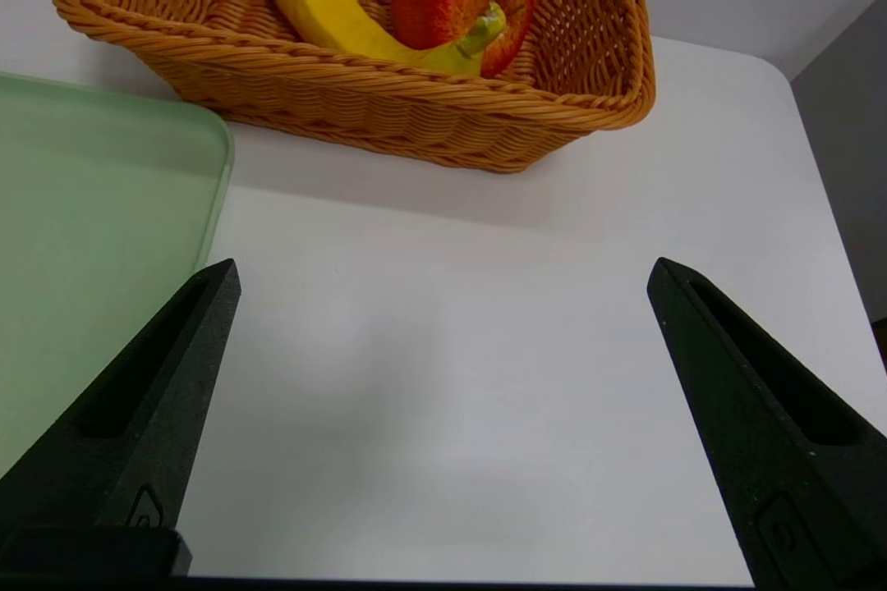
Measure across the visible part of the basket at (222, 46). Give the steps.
True size: about 26.0 cm
Opposite edges: (172, 86), (654, 86)
Apparent size = 654 - 172 = 482 px
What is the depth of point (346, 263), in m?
0.300
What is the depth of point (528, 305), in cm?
30.4
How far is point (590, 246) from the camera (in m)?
0.330
